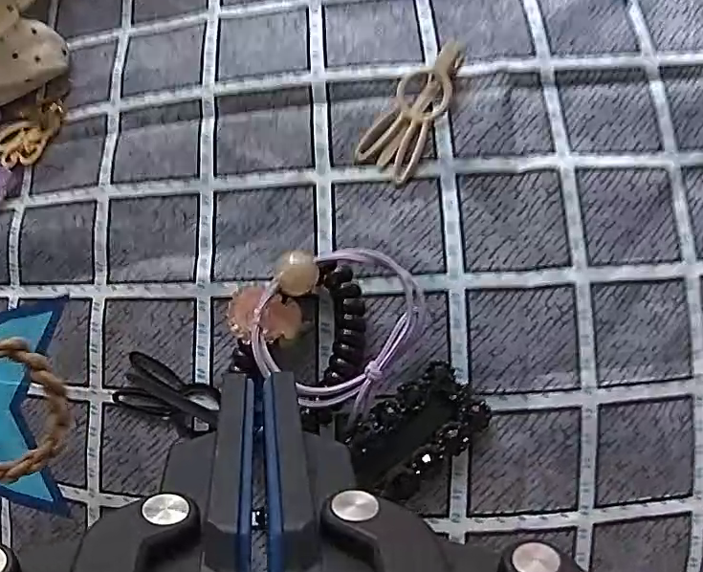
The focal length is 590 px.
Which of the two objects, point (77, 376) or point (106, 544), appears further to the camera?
point (77, 376)

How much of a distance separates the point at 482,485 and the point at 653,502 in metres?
0.062

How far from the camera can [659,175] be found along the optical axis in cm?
18.8

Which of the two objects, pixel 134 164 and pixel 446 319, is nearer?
pixel 446 319

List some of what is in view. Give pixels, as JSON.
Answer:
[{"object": "bracelet", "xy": [38, 434]}, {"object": "black spiral tie", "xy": [349, 329]}, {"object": "purple elastic hair tie", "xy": [406, 329]}]

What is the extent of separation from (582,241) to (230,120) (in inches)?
5.33

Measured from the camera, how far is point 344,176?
0.671ft

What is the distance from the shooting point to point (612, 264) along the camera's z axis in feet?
0.610

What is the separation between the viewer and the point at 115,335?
205mm

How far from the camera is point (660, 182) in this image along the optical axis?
188 mm

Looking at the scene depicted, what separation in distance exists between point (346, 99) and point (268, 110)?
0.098ft

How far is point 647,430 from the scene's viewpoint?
0.573ft

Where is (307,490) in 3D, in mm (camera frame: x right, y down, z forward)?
(-6, 31, 85)

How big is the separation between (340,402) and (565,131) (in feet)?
0.400

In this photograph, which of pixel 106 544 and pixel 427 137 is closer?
pixel 106 544

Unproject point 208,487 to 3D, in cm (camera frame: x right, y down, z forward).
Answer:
(-2.2, 3.3, 8.9)

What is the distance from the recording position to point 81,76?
0.755 ft

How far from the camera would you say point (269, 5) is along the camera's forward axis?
0.728 ft
